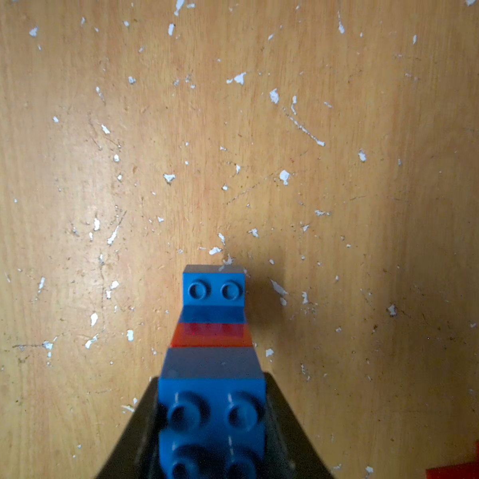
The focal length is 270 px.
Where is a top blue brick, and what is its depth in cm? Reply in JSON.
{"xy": [212, 285], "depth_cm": 13.0}
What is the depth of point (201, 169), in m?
0.184
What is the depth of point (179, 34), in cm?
17.4
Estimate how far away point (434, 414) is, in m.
0.197
